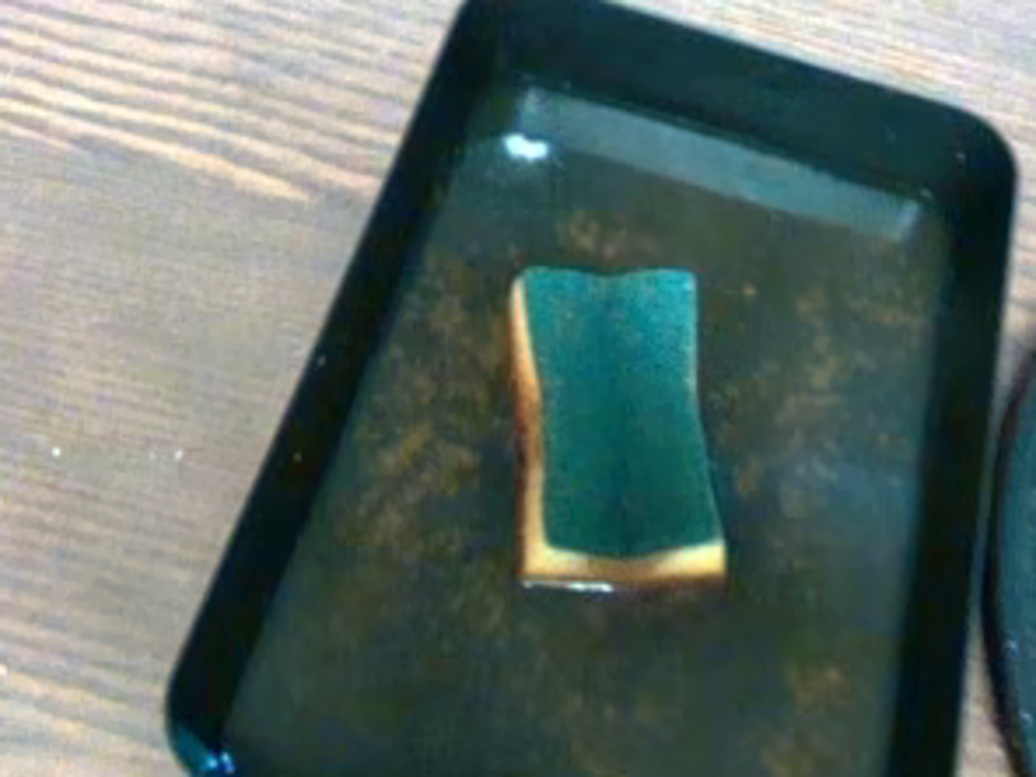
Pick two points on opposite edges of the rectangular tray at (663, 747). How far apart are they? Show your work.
Physical size ≈ 19.1 cm
Opposite edges: (311, 371), (979, 553)
Size in pixels = √((979 - 311)² + (553 - 371)²) = 692 px
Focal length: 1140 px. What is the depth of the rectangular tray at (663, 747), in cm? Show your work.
Depth = focal length × physical size / size in pixels = 1140 × 19.1 / 692 = 31.5 cm
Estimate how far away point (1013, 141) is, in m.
0.429
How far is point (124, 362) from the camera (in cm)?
33.3
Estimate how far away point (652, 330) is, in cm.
32.7
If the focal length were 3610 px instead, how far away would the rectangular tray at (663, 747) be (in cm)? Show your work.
Depth = focal length × physical size / size in pixels = 3610 × 19.1 / 692 = 99.6 cm
